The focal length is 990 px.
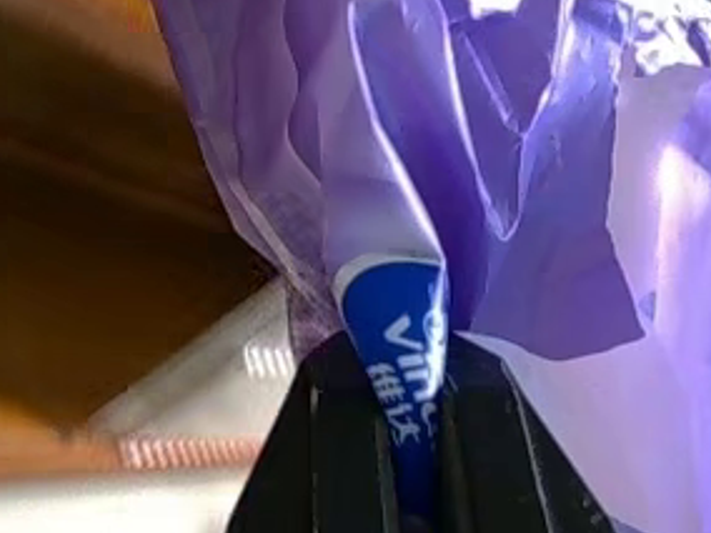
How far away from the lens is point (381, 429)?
0.276ft

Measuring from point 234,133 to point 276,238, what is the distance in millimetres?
14

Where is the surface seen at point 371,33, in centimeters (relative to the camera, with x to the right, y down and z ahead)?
(0.2, -2.4, 10.5)

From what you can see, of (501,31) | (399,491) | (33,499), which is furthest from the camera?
(33,499)

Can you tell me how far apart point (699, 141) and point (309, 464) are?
7.8 centimetres

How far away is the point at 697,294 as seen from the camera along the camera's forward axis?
130mm

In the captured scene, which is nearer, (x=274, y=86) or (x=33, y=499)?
(x=274, y=86)

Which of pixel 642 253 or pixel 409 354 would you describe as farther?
pixel 642 253

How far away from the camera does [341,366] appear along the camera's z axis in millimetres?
94

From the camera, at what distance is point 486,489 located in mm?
77

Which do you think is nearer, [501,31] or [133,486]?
[501,31]

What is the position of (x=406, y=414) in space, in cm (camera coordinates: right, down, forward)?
(0.5, 1.3, 8.8)

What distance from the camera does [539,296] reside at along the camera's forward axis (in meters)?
0.115

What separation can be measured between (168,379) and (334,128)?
10.43 inches

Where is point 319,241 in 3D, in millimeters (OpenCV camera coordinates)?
(-4, -2, 104)

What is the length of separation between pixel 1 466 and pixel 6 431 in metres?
0.019

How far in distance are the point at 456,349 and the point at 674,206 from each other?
4.8 centimetres

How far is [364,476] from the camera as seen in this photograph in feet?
0.259

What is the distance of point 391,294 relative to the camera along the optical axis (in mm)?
93

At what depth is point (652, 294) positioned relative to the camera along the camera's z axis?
0.124 meters

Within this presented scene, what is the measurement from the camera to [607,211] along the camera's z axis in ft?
0.394

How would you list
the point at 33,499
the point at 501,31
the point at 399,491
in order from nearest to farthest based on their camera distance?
1. the point at 399,491
2. the point at 501,31
3. the point at 33,499
